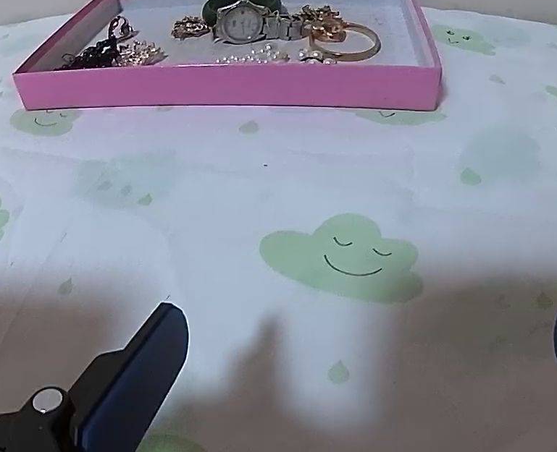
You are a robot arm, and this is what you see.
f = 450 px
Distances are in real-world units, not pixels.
Measure how far pixel <4, 259> and pixel <186, 312> are from each other. A rough figure will do. -> 11 cm.
Is pixel <68, 313> in front of pixel <115, 2>, as seen from the camera? -> Yes.
For this image, is pixel <4, 259> less than 10 cm away from the camera? -> No.
Can you tell how far pixel <376, 361> is from the camera? A rough figure will do. -> 15 cm.
What depth would a depth sensor at the camera report for pixel <186, 312>? A rough figure will do. -> 17 cm.
Depth to pixel <451, 377>, please. A rough figure will do. -> 14 cm.
